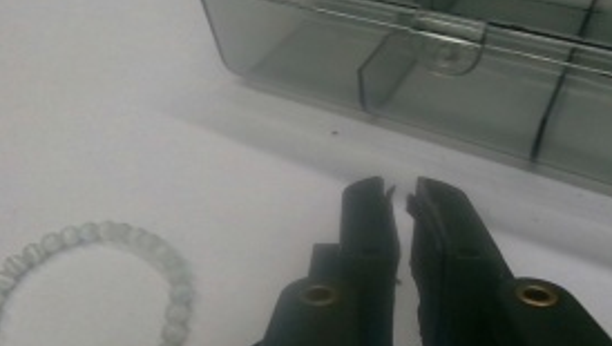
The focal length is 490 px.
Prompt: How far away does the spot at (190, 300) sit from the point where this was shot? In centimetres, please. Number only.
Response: 13.8

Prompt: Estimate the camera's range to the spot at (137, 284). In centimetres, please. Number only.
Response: 14.4

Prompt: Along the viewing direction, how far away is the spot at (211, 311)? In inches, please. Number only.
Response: 5.3

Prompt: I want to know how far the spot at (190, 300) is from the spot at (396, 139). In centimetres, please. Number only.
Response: 8.6

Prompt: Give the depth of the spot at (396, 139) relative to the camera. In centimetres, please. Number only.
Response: 17.1

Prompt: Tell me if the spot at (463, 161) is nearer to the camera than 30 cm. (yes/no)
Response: yes

